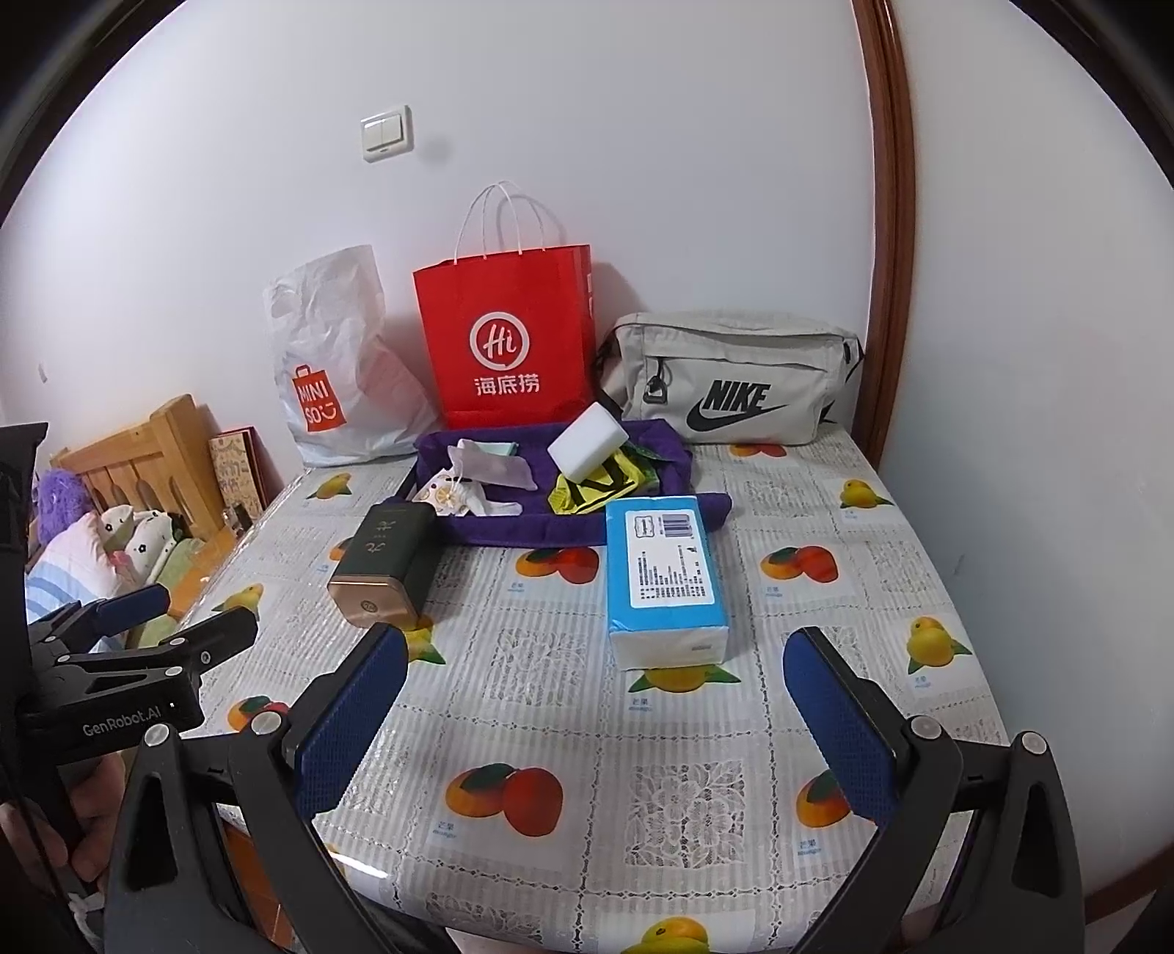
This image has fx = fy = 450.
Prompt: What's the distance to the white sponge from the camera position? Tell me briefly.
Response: Looks like 0.489 metres.

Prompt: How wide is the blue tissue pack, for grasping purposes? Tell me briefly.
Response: The blue tissue pack: about 0.087 metres.

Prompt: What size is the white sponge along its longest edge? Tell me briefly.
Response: Estimated 0.082 metres.

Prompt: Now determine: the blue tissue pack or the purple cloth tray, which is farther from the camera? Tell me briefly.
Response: The purple cloth tray is farther.

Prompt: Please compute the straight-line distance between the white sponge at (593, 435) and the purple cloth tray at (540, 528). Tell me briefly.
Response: About 0.116 metres apart.

